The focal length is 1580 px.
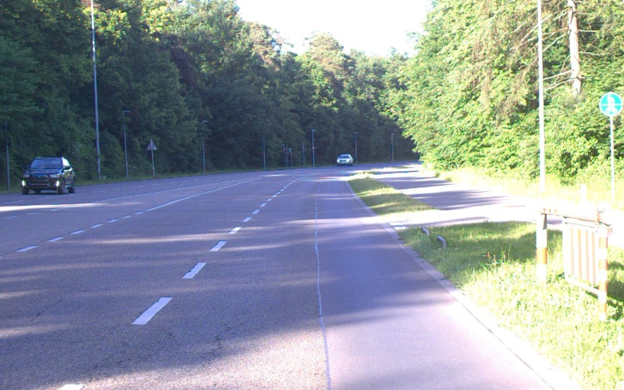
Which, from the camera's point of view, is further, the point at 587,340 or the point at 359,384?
the point at 587,340

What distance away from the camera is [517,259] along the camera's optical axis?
23107 mm

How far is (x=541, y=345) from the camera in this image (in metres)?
13.3

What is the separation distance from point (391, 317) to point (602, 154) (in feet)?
119

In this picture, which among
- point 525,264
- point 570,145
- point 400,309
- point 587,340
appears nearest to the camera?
point 587,340

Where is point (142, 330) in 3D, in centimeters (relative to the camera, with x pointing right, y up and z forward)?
(-156, -124, 1451)

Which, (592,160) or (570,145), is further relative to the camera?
(570,145)

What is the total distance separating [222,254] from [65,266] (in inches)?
137

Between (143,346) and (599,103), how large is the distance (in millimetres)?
39784

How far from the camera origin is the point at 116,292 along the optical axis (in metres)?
18.6

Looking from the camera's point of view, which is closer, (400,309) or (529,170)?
(400,309)

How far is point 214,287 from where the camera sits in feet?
63.6

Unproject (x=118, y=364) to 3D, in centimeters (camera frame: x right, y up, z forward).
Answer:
(-148, -129, 1205)

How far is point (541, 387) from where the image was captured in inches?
435

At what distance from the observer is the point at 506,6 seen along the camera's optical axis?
75.8 metres

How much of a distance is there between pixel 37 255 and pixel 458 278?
779 centimetres

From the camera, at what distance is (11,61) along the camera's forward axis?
78925mm

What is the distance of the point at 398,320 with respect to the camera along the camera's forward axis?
1541 cm

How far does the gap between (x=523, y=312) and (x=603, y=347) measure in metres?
3.12

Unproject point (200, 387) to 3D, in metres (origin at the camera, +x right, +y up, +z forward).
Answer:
(-0.77, -1.32, 10.94)

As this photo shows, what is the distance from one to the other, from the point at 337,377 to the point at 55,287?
8371mm

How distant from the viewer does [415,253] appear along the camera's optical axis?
26.7 metres

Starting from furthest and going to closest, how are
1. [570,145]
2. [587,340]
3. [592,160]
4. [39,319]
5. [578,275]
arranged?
1. [570,145]
2. [592,160]
3. [578,275]
4. [39,319]
5. [587,340]
